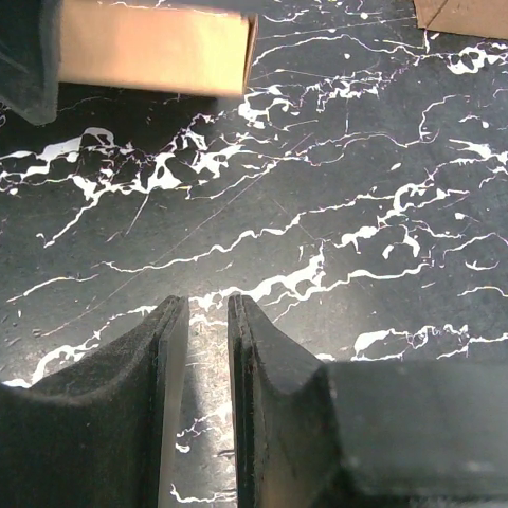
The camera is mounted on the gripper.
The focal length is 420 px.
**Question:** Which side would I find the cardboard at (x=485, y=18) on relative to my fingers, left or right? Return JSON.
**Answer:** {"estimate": "right"}

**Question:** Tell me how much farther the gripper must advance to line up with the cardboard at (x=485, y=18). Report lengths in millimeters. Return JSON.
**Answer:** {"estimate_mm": 288}

